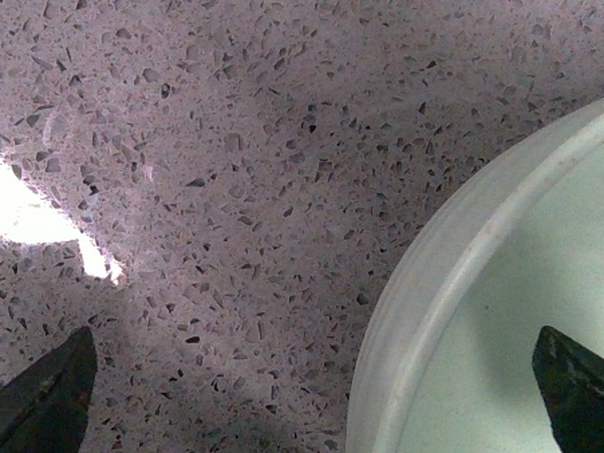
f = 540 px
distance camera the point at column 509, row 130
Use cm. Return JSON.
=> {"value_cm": 12.6}
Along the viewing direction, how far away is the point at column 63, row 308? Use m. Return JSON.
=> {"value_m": 0.108}
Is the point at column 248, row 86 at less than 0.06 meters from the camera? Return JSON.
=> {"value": false}
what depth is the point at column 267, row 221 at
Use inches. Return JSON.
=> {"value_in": 4.6}
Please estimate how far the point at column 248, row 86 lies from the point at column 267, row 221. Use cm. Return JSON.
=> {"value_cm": 2.9}
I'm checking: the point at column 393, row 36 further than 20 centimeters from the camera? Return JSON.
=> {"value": false}
